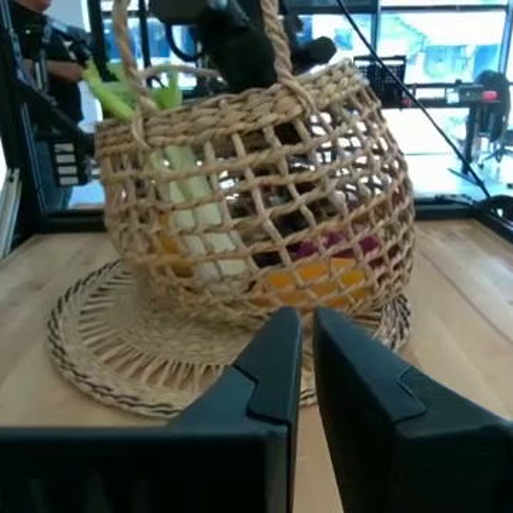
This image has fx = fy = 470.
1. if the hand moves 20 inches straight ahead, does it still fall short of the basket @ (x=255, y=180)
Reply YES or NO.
NO
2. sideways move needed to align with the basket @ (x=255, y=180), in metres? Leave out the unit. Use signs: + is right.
-0.023
